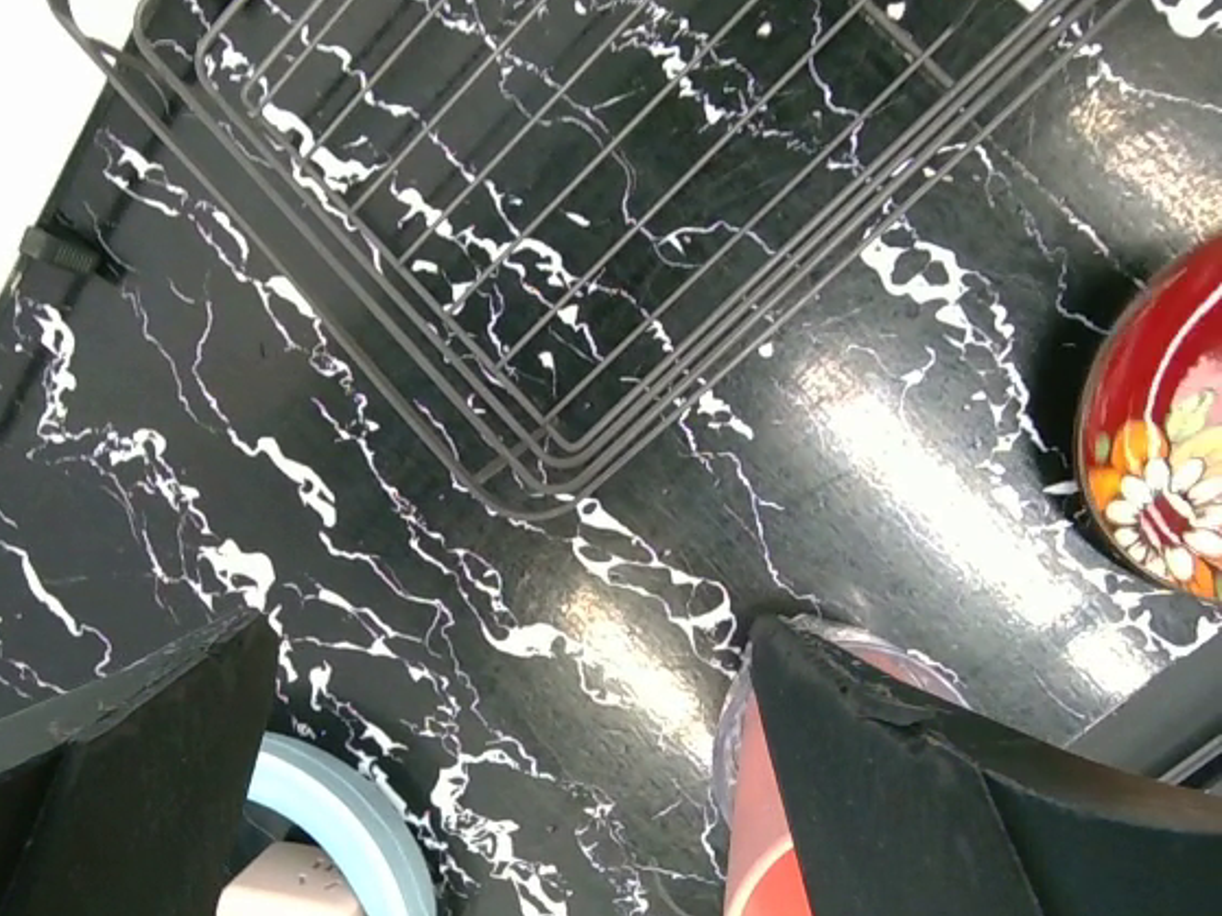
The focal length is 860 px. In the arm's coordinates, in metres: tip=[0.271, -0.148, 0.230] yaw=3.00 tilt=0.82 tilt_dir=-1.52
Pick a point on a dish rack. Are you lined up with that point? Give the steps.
Dish rack: at (549, 202)
Going straight down, the gripper lands at: (622, 534)
Offset right in the picture ≈ -0.033 m
Offset up in the picture ≈ 0.139 m
Picture right, in the arm's axes = (cos(yaw), sin(yaw)) = (cos(3.00), sin(3.00)) = (-0.990, 0.141)
Picture up, in the arm's axes = (-sin(yaw), cos(yaw)) = (-0.141, -0.990)
Move = offset right · picture right + offset up · picture up = -0.033 · (-0.990, 0.141) + 0.139 · (-0.141, -0.990) = (0.013, -0.142) m
Goal = tip + move = (0.271, -0.148) + (0.013, -0.142) = (0.284, -0.290) m
Length of the move = √(0.013² + (-0.142)²) = 0.143 m
Lined up (within 0.02 m)? 0.143 ≥ 0.02, so no
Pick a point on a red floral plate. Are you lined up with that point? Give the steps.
Red floral plate: at (1150, 409)
Going straight down, the gripper lands at: (622, 534)
Offset right in the picture ≈ 0.171 m
Offset up in the picture ≈ 0.049 m
Picture right, in the arm's axes = (cos(yaw), sin(yaw)) = (cos(3.00), sin(3.00)) = (-0.990, 0.141)
Picture up, in the arm's axes = (-sin(yaw), cos(yaw)) = (-0.141, -0.990)
Move = offset right · picture right + offset up · picture up = 0.171 · (-0.990, 0.141) + 0.049 · (-0.141, -0.990) = (-0.176, -0.024) m
Goal = tip + move = (0.271, -0.148) + (-0.176, -0.024) = (0.095, -0.172) m
Length of the move = √((-0.176)² + (-0.024)²) = 0.178 m
Lined up (within 0.02 m)? 0.178 ≥ 0.02, so no
